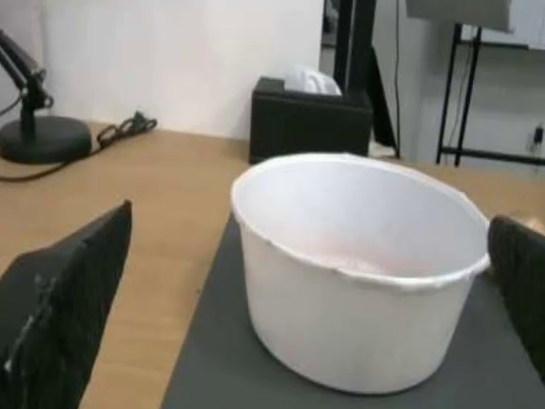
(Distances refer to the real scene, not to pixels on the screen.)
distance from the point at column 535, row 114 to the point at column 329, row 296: 295.5 cm
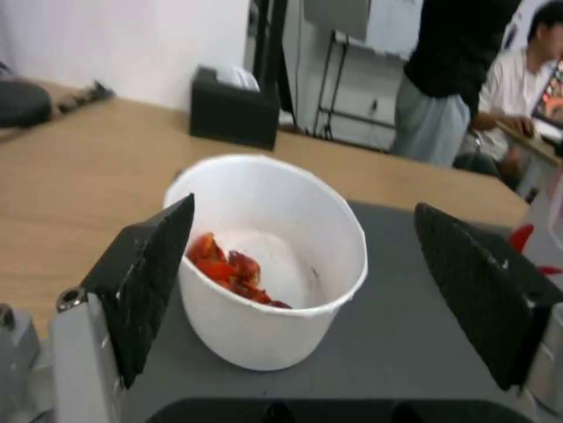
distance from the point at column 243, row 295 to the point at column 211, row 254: 6.2 cm
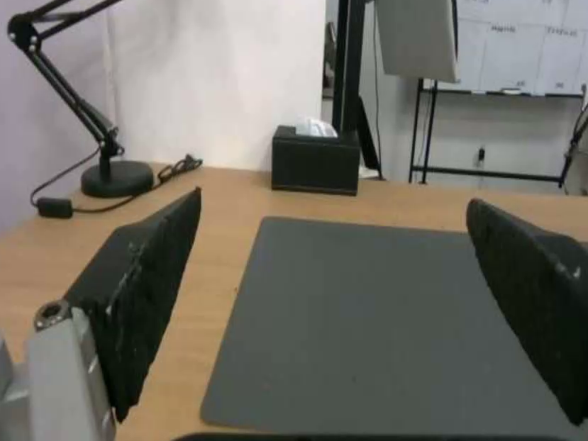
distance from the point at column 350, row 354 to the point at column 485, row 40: 279.1 cm
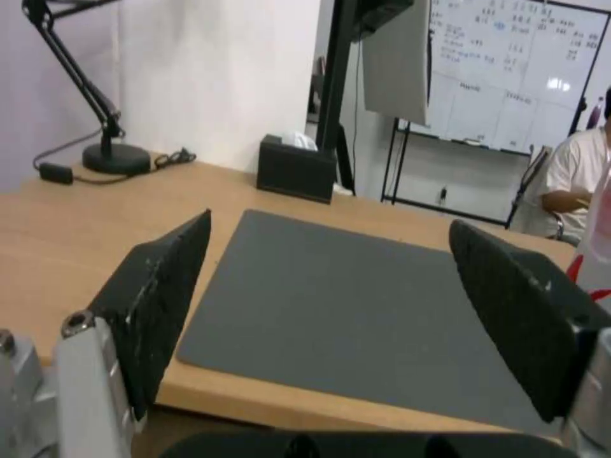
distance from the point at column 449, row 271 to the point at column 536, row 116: 291.1 cm
